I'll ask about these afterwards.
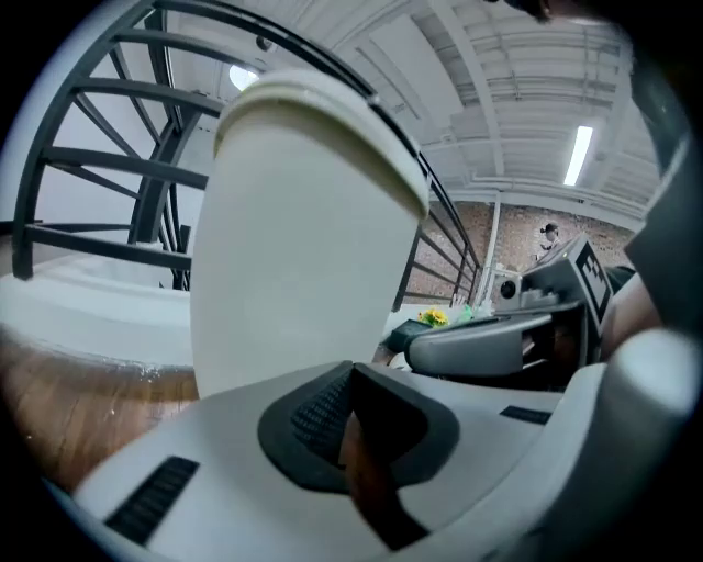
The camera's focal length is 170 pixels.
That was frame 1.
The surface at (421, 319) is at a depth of 1.05m.
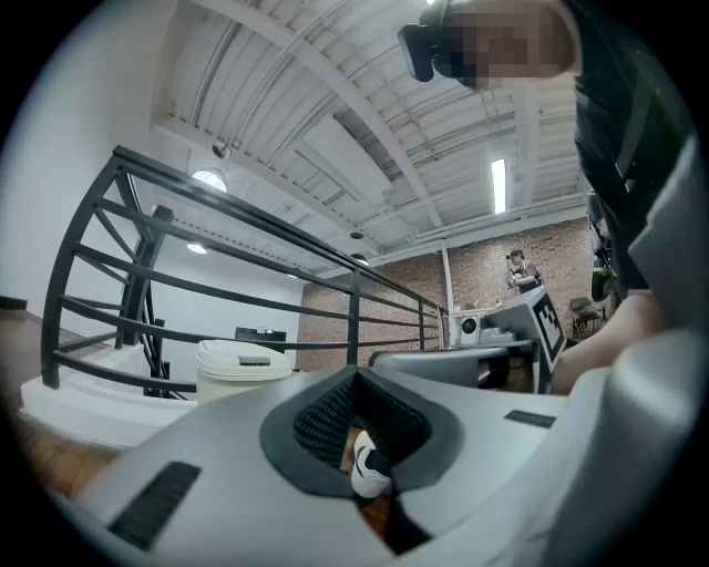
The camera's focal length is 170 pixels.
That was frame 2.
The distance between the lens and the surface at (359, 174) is 2.66m.
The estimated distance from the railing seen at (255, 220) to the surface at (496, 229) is 5.14m.
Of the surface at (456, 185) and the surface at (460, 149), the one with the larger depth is the surface at (456, 185).
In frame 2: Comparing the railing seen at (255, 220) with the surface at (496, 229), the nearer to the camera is the railing seen at (255, 220).
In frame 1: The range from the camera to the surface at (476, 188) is 3.46m.
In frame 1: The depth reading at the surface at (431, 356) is 0.08m.
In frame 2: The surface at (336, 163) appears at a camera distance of 2.45m.
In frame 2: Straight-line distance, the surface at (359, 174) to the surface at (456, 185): 2.14m.
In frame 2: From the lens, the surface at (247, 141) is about 2.19m away.
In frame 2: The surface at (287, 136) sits 2.22m from the camera.
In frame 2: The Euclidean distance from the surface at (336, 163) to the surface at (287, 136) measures 1.02m.
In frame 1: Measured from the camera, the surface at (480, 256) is 3.56m away.
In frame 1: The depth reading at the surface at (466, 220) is 3.85m.
